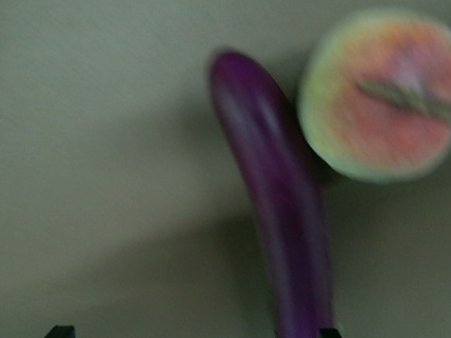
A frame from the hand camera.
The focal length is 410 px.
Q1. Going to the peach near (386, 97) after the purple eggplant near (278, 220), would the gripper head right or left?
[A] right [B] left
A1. A

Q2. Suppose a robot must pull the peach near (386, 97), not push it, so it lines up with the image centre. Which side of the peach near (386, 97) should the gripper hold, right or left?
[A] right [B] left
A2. B

